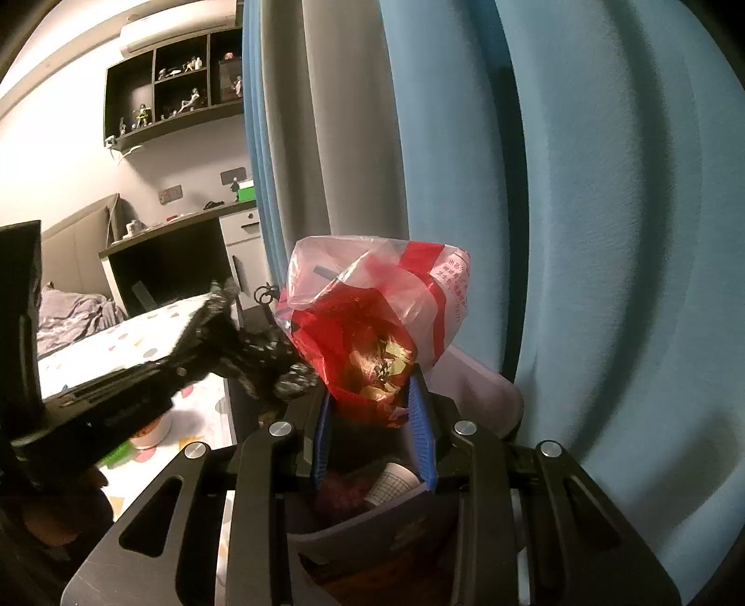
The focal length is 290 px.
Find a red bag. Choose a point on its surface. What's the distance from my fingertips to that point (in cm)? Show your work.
Where the fingertips would meet: at (374, 384), depth ≈ 12.9 cm
Red bag: at (366, 308), depth ≈ 11.2 cm
Forward = object depth - fingertip depth = 11.2 - 12.9 = -1.7 cm
Right of the fingertips ≈ -0.3 cm
Down from the fingertips ≈ -3.5 cm
Total distance = √(forward² + right² + down²) = √((-1.7)² + (-0.3)² + (-3.5)²) = 3.9 cm
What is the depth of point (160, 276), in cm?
139.2
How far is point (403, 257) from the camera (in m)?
0.117
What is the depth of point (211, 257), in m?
1.386
